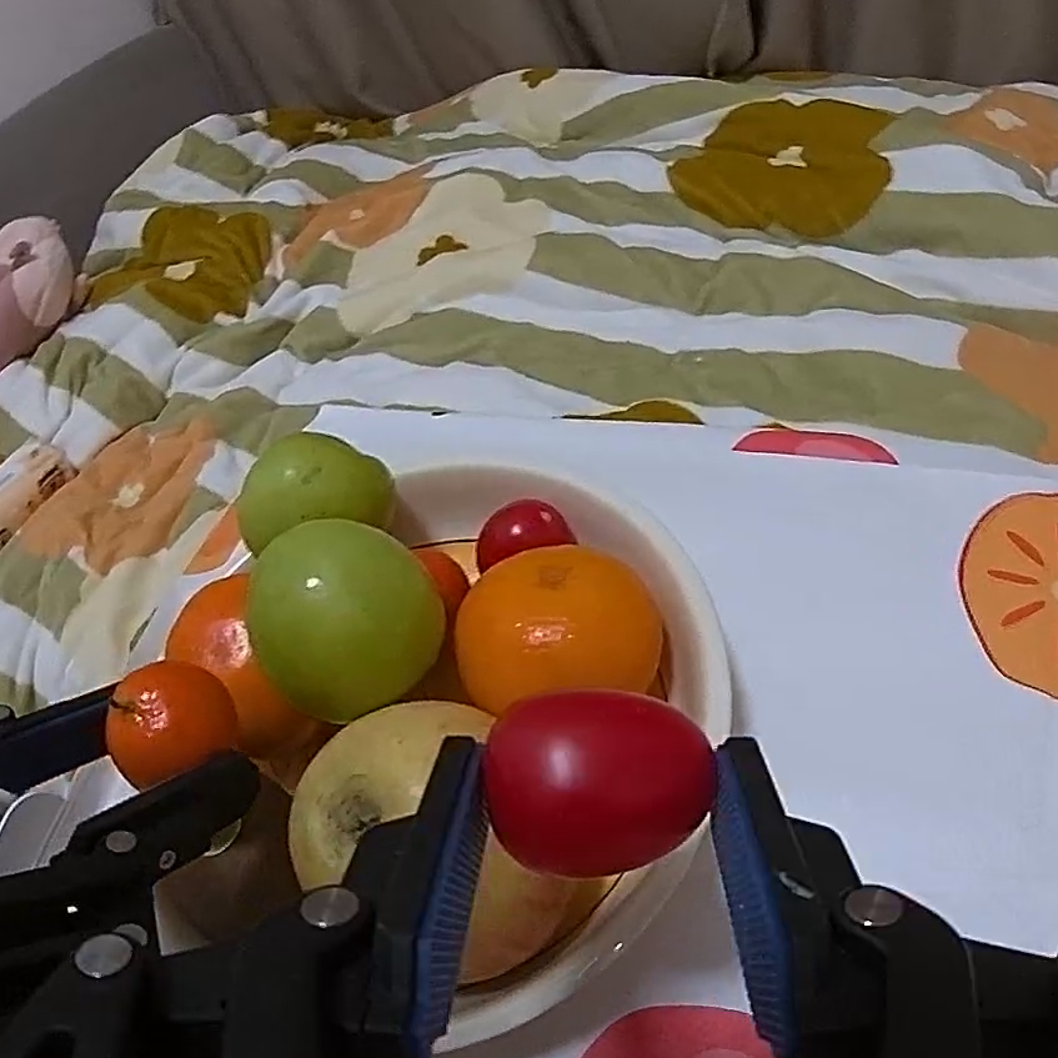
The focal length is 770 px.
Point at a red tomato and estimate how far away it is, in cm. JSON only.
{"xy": [600, 781], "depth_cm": 10.8}
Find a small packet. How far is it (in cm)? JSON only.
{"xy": [38, 471], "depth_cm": 67.6}
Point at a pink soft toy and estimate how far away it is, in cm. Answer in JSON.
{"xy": [16, 290], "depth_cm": 71.9}
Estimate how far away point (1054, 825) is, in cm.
17.8
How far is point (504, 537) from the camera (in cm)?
24.0
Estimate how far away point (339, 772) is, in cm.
16.6
